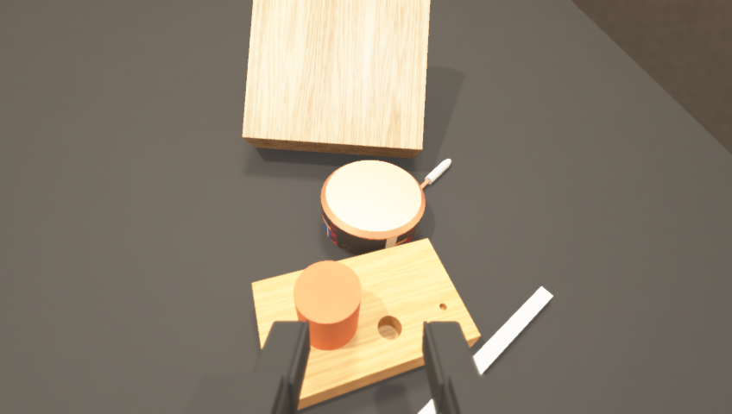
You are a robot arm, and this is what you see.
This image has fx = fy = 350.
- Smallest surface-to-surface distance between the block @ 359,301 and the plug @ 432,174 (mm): 68
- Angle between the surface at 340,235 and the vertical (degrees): 0
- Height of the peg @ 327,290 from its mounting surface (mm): 41
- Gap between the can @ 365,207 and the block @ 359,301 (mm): 4
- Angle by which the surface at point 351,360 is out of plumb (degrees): 90
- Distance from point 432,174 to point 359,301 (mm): 185
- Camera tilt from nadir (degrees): 41
